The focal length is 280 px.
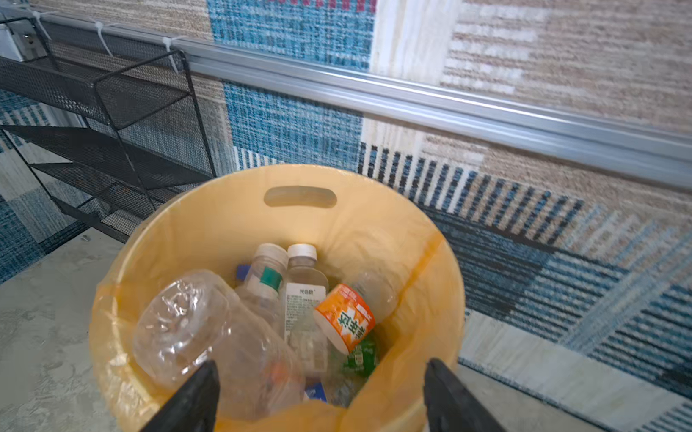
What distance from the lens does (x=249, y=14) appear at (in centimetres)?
32.7

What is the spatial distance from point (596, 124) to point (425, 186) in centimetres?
16.2

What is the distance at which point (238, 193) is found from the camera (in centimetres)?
30.4

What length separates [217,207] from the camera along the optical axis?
28.9 centimetres

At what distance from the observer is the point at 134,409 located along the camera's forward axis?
0.438 ft

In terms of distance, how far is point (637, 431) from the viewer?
1.448 feet

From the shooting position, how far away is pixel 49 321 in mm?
448

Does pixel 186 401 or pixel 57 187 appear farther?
pixel 57 187

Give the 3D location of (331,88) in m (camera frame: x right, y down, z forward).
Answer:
(-0.017, -0.128, 0.309)

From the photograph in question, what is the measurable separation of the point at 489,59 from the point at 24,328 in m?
0.757

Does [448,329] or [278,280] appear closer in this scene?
[448,329]

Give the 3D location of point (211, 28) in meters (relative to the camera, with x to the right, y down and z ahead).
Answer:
(-0.172, -0.223, 0.354)

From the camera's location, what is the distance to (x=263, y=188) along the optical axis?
1.052 ft

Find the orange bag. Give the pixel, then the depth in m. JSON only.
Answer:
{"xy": [403, 242], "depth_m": 0.306}

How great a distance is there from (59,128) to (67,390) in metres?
0.406

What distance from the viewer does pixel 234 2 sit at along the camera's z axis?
325 mm

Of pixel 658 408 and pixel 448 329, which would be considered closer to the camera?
pixel 448 329

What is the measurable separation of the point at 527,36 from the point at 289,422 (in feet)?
1.066

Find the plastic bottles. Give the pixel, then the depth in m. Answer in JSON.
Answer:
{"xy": [202, 322], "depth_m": 0.165}
